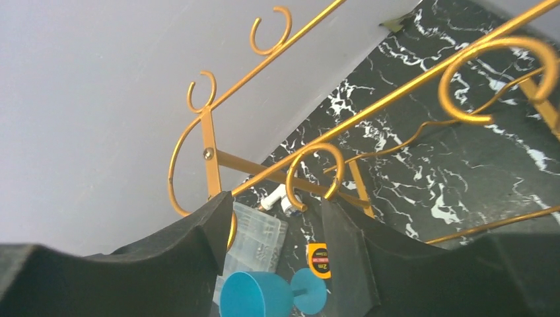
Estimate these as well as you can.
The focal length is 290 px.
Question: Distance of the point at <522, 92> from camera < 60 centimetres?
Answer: Yes

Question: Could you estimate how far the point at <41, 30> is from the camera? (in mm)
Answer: 305 millimetres

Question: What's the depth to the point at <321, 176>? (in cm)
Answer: 53.0 centimetres

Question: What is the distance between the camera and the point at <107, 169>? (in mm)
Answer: 476 millimetres

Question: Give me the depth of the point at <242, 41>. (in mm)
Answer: 413 millimetres

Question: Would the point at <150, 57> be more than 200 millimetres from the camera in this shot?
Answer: Yes

